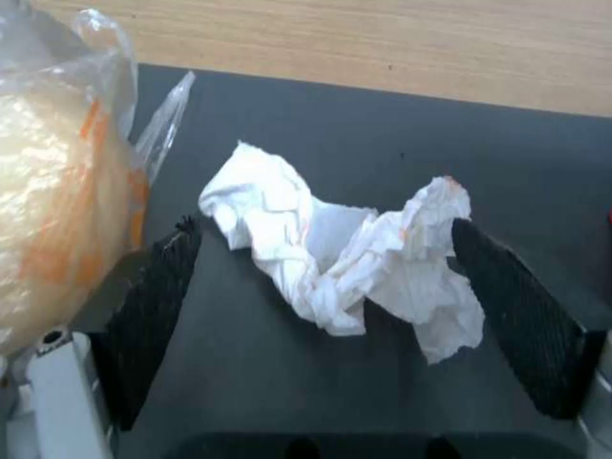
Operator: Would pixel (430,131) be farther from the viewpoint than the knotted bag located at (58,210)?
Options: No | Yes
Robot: Yes
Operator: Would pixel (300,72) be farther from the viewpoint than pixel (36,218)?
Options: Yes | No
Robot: Yes
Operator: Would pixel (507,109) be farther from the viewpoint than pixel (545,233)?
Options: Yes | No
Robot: Yes
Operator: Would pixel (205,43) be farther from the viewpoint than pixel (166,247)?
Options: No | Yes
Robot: Yes
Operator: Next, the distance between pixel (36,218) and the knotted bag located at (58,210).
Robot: 0.5cm
